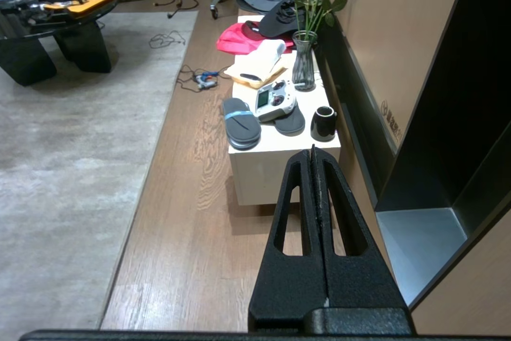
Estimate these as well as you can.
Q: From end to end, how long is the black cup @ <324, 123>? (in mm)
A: 121mm
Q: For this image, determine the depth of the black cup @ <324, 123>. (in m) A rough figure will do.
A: 1.02m
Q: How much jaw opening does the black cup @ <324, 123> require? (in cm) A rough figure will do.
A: 8cm
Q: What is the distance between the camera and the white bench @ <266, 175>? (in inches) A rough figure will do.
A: 44in
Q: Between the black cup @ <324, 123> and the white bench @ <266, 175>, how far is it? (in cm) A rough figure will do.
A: 28cm
